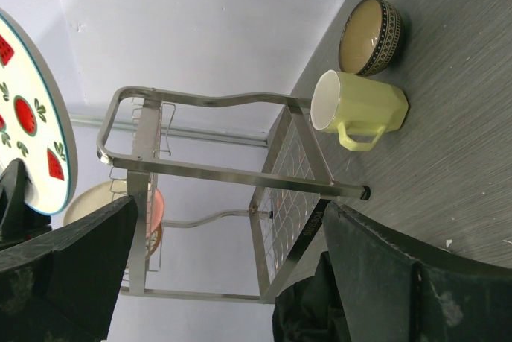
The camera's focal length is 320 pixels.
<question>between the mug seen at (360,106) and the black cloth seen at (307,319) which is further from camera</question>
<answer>black cloth</answer>
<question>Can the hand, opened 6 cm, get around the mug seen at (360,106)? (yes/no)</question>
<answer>no</answer>
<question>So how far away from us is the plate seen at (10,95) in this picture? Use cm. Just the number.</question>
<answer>29.4</answer>
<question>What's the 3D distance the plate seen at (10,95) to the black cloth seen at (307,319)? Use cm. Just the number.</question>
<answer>50.8</answer>
